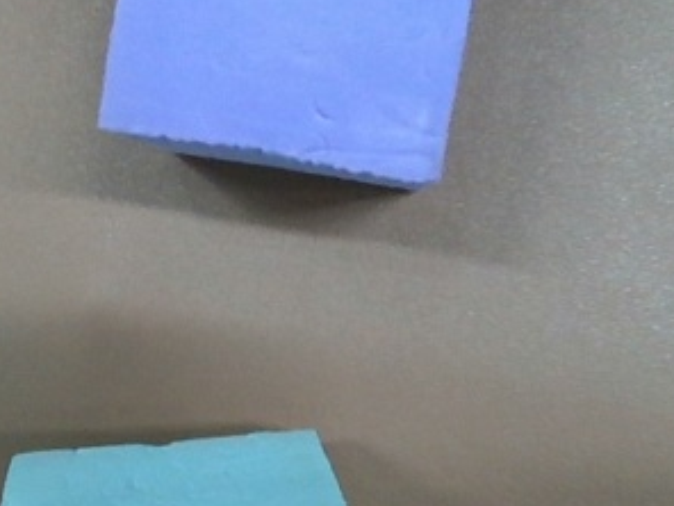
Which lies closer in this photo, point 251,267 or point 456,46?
point 456,46

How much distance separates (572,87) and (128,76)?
0.10 metres

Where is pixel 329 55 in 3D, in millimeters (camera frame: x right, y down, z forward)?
(-2, -32, 146)

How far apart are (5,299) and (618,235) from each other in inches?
5.59

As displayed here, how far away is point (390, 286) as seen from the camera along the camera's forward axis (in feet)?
0.67

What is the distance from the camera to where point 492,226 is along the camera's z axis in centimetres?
20.2

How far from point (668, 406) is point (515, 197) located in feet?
0.19

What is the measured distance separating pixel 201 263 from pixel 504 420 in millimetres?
78

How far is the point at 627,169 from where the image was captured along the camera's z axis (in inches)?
7.87

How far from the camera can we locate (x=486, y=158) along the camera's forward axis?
20.1 centimetres

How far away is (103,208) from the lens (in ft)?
0.67

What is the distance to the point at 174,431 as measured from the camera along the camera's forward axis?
211 millimetres

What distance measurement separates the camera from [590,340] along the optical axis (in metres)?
0.20

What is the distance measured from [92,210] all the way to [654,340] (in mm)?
131

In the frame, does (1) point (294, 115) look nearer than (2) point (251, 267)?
Yes

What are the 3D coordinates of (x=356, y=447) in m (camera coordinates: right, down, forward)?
(0.004, 0.046, 0.209)

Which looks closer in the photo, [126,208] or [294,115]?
[294,115]

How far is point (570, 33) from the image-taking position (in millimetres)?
198

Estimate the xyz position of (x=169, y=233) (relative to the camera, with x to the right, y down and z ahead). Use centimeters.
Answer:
(-3.9, -0.5, 20.3)

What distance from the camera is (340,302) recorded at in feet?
0.68
